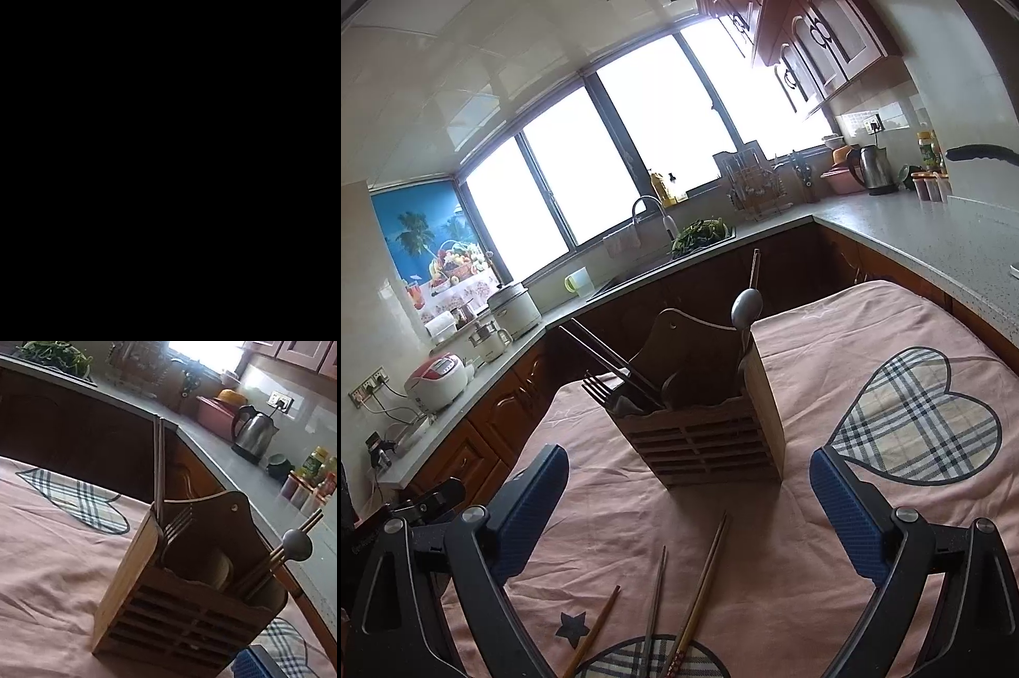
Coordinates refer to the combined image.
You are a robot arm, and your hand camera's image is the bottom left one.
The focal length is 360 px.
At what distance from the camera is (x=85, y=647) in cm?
32.5

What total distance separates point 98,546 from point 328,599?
1.505ft

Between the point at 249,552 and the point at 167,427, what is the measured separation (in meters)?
1.138

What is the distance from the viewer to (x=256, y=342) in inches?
62.95

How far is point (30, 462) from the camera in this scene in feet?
4.442

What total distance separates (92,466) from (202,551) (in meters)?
1.155

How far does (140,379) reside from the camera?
169.4cm

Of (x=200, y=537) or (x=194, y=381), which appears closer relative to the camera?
(x=200, y=537)

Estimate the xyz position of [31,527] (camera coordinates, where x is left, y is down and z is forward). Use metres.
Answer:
(0.174, 0.022, 0.438)

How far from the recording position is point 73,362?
1.412 m

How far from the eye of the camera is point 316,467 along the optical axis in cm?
141.0

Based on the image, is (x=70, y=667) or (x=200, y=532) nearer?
(x=70, y=667)

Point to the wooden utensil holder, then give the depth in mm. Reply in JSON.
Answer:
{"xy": [189, 602], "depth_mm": 309}

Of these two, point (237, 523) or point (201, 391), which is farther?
point (201, 391)

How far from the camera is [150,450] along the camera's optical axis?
4.807ft

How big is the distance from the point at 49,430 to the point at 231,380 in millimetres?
1193

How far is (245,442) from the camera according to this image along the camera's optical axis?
160.6 centimetres

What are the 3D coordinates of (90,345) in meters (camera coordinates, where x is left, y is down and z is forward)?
(0.352, -0.838, 1.678)
